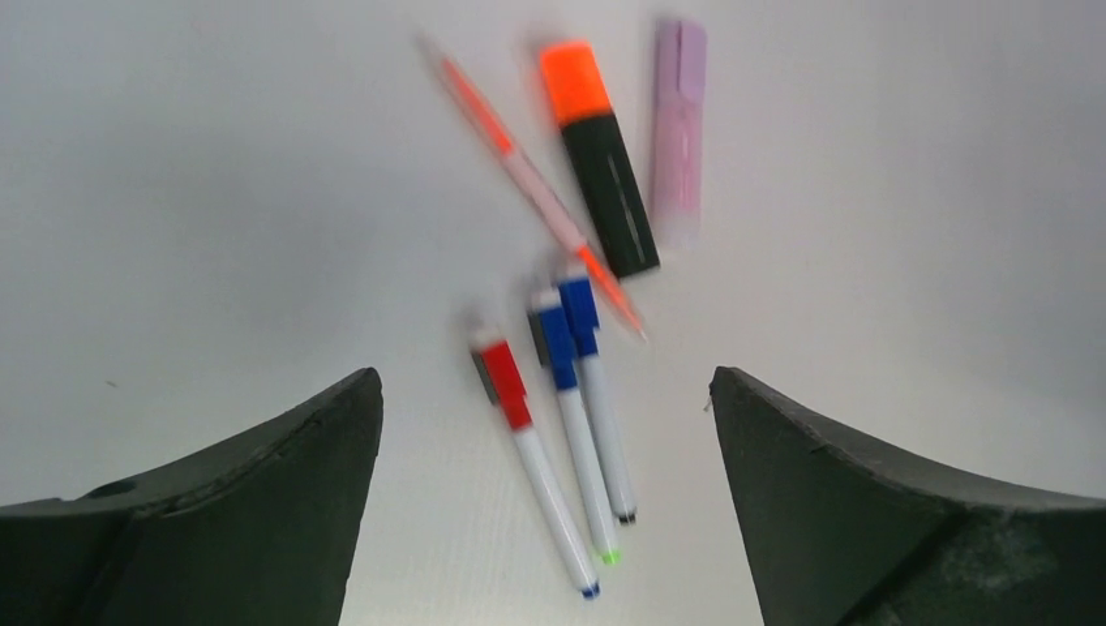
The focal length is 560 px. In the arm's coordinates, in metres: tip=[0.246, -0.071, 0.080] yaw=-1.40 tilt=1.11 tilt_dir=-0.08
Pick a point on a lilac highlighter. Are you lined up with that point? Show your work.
Lilac highlighter: at (681, 35)
Going straight down, the gripper lands at: (465, 391)
Offset right in the image ≈ 0.103 m
Offset up in the image ≈ 0.176 m
Image right, in the arm's axes = (cos(yaw), sin(yaw)) = (cos(-1.40), sin(-1.40)) = (0.170, -0.985)
Image up, in the arm's axes = (-sin(yaw), cos(yaw)) = (0.985, 0.170)
Move = offset right · image right + offset up · image up = 0.103 · (0.170, -0.985) + 0.176 · (0.985, 0.170) = (0.191, -0.072) m
Target = tip + move = (0.246, -0.071) + (0.191, -0.072) = (0.437, -0.143) m
Distance to move = √(0.191² + (-0.072)²) = 0.204 m
Lined up (within 0.02 m)? 0.204 ≥ 0.02, so no
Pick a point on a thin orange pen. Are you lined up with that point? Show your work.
Thin orange pen: at (481, 116)
Going straight down, the gripper lands at: (465, 391)
Offset right in the image ≈ 0.003 m
Offset up in the image ≈ 0.113 m
Image right, in the arm's axes = (cos(yaw), sin(yaw)) = (cos(-1.40), sin(-1.40)) = (0.170, -0.985)
Image up, in the arm's axes = (-sin(yaw), cos(yaw)) = (0.985, 0.170)
Move = offset right · image right + offset up · image up = 0.003 · (0.170, -0.985) + 0.113 · (0.985, 0.170) = (0.112, 0.016) m
Target = tip + move = (0.246, -0.071) + (0.112, 0.016) = (0.358, -0.055) m
Distance to move = √(0.112² + 0.016²) = 0.113 m
Lined up (within 0.02 m)? 0.113 ≥ 0.02, so no
